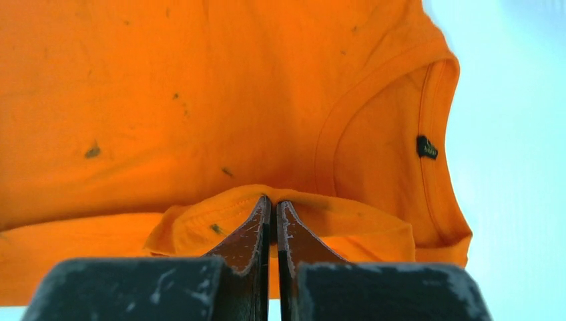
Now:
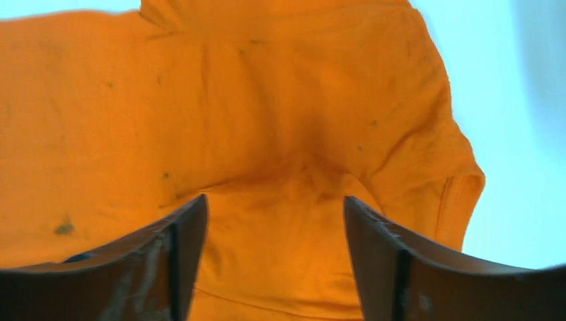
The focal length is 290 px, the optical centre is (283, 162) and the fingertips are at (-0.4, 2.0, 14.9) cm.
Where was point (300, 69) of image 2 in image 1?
out of view
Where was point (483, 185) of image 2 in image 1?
[459, 72]
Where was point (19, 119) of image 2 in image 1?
[54, 61]
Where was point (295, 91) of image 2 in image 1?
[283, 9]
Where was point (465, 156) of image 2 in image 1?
[437, 43]
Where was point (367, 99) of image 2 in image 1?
[347, 7]
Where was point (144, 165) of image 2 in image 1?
[157, 89]
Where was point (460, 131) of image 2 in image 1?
[431, 21]
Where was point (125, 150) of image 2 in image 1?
[141, 77]
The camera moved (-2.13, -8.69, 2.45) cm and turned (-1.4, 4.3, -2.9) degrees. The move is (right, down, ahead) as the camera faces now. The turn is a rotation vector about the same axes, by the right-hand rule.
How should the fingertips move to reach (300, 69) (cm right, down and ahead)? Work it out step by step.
Match in image 1: out of view, so can't triangulate
Depth by eye ≈ 22.4 cm
Right of the camera = (x - centre x) * depth / focal length = (300 - 283) * 22.4 / 290 = 1.3 cm
Down from the camera = (y - centre y) * depth / focal length = (69 - 162) * 22.4 / 290 = -7.2 cm
From the fingertips = (right, down, depth) - fingertips = (1.3, -7.2, 22.4) - (-0.4, 2.0, 14.9) = (1.7, -9.2, 7.5) cm
Is that point where the fingertips would close? no
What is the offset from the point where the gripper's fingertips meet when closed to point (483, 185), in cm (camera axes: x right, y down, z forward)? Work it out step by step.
Match in image 1: (459, 72)
Lens distortion: small
Corrected for the turn = (459, 72) rotated by (1.4, -4.3, 2.9) degrees = (436, 76)
Parallax in y = 76 - 185 = -109 px
Pixels from centre = 76 - 162 = -86 px
Depth = (focal length * move down - pixels from centre * move ahead) / parallax = (290 * (-8.69) - (-86) * 2.45) / (-109) = (-2520.1 - (-210.7)) / (-109) = -2309.4 / (-109) = 21.2 cm
Right of the camera ≈ 14.9 cm
Down from the camera ≈ 1.7 cm
From the fingertips = (right, down, depth) - fingertips = (14.9, 1.7, 21.2) - (-0.4, 2.0, 14.9) = (15.3, -0.3, 6.3) cm
Is that point where the fingertips would close? no
